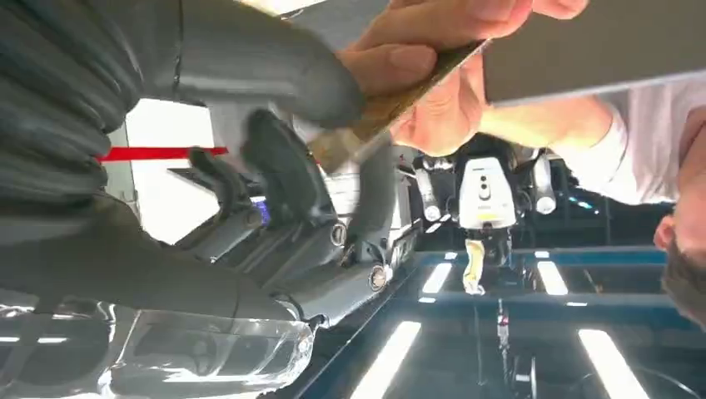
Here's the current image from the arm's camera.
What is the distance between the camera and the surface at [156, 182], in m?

approximately 3.270 m

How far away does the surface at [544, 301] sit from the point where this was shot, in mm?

approximately 4149 mm

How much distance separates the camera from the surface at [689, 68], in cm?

approximately 15.5 cm

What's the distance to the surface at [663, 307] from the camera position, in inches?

approximately 143.9 in

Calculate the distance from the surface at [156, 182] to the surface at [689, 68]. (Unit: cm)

approximately 367.3 cm

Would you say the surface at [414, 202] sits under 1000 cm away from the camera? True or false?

true

